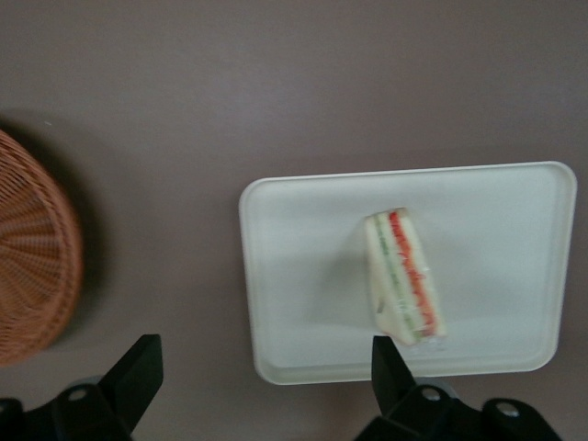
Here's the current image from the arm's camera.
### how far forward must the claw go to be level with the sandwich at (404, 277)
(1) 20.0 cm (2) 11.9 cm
1

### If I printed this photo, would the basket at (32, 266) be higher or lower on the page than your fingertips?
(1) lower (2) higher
2

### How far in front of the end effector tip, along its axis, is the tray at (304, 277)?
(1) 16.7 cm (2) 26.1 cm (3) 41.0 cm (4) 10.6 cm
2

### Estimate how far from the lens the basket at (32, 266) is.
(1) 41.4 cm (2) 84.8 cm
1

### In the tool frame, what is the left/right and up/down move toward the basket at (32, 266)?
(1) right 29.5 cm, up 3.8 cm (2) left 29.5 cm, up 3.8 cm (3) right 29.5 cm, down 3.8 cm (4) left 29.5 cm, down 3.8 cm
4

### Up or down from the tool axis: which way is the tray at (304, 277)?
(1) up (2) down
2

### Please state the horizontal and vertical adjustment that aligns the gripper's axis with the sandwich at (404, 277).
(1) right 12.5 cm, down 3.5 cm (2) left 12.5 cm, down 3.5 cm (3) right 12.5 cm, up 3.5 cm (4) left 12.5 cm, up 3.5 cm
1

